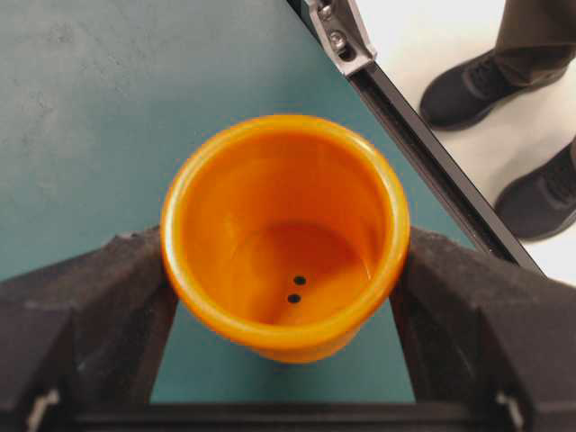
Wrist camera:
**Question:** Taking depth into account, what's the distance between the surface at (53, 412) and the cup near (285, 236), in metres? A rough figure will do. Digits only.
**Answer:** 0.10

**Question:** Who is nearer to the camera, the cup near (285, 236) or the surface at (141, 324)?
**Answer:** surface at (141, 324)

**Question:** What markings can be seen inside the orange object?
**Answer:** Two small dark dots

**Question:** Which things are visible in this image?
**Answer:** An orange cup, dark gripper fingers, a teal surface, a dark rail with a metal fitting, and a person's dark shoes and trouser leg are visible.

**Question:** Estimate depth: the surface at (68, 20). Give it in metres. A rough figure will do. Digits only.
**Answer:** 0.25

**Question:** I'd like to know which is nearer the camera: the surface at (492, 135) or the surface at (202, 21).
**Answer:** surface at (202, 21)

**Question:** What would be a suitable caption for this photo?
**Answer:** Orange cup above a teal surface

